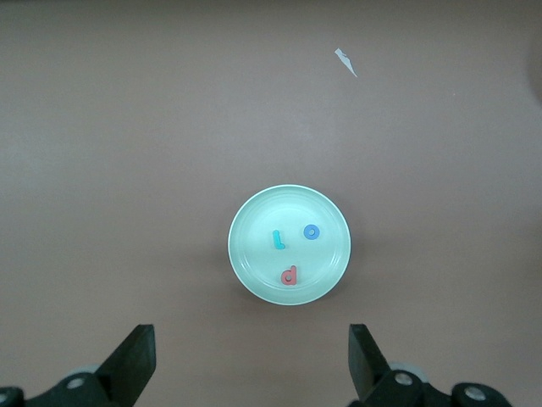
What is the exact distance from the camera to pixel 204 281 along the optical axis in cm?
56.5

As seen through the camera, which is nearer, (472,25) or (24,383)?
(472,25)

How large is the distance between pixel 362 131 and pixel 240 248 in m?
0.277

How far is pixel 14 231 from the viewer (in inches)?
22.56

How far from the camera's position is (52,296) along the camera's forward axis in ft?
1.900

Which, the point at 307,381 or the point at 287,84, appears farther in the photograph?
the point at 307,381

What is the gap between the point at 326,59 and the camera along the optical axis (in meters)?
0.530

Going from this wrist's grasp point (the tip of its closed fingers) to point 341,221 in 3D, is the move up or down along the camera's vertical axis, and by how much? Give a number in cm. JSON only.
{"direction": "up", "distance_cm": 3.9}

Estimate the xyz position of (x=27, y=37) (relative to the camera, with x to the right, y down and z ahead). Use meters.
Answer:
(-0.413, -0.284, 0.547)

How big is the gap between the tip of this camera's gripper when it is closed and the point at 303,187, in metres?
0.371

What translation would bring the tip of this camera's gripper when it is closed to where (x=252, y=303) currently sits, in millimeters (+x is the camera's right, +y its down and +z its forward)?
(-26, 104, 401)

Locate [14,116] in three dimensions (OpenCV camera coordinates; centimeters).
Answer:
(-44.4, -15.5, 55.8)

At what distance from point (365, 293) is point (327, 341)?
106 millimetres

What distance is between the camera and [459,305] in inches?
21.67

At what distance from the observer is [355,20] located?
52.3 cm

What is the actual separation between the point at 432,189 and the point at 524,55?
0.829 ft

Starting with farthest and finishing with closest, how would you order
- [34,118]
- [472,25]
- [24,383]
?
[24,383]
[34,118]
[472,25]

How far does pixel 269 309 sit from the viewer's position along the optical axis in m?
0.564

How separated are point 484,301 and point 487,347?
8.0 centimetres

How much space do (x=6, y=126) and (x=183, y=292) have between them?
16.43 inches

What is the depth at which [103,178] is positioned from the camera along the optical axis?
1.835 ft

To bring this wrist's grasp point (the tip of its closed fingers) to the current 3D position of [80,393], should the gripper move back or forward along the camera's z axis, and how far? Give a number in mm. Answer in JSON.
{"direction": "back", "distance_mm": 66}

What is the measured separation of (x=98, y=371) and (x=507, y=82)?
0.650 metres

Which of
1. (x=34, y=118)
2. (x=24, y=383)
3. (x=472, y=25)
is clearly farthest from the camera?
(x=24, y=383)

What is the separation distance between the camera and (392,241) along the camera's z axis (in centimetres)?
54.7

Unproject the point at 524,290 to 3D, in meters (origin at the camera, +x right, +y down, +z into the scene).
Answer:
(0.420, 0.139, 0.544)

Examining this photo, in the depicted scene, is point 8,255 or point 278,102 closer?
point 278,102
